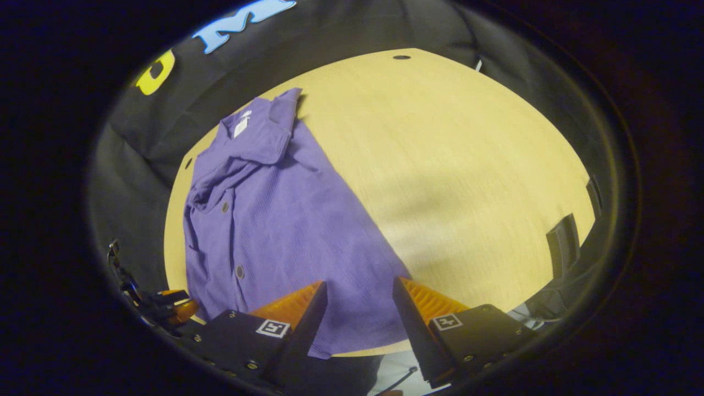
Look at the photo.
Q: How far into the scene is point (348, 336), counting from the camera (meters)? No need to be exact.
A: 0.14 meters or so.
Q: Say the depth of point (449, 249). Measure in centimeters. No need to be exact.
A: About 15 centimeters from the camera.
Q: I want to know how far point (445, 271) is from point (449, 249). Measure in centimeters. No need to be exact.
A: ~2 centimeters
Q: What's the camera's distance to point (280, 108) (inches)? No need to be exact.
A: Somewhere near 10 inches.
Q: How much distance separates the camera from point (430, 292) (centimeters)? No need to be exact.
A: The depth is 11 centimeters.
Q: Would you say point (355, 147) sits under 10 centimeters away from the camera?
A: no
